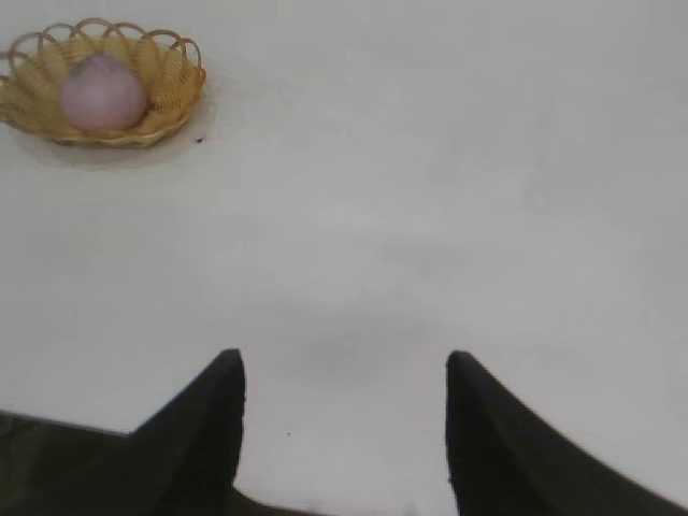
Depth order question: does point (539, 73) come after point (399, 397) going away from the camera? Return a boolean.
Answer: true
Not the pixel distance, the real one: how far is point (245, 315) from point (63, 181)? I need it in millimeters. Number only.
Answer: 177
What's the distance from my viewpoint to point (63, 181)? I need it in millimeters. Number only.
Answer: 397
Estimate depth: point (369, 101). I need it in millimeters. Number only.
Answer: 434
